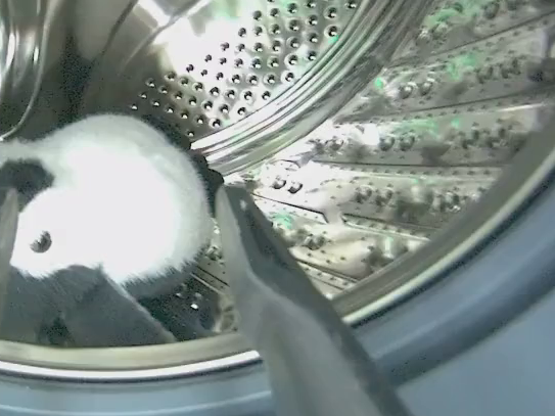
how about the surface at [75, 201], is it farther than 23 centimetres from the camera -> Yes
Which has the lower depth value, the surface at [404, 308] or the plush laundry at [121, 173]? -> The surface at [404, 308]
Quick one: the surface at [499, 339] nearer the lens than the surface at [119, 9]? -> Yes
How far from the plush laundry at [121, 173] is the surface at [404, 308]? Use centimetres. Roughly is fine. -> 21 centimetres
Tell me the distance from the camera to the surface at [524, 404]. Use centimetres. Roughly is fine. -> 16 centimetres
